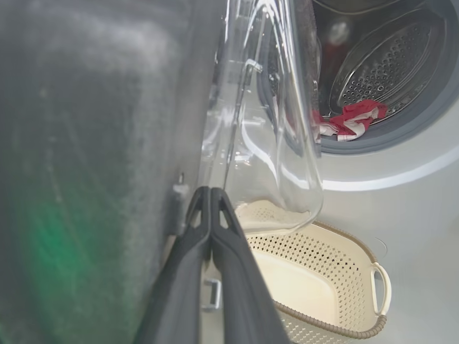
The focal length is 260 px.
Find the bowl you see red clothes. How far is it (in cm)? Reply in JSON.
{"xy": [353, 120], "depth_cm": 45.8}
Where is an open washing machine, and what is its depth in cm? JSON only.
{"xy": [421, 175], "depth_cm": 42.7}
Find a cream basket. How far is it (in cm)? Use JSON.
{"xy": [333, 251], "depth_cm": 51.6}
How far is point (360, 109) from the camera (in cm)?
44.9
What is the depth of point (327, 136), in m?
0.466
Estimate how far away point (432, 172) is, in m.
0.417
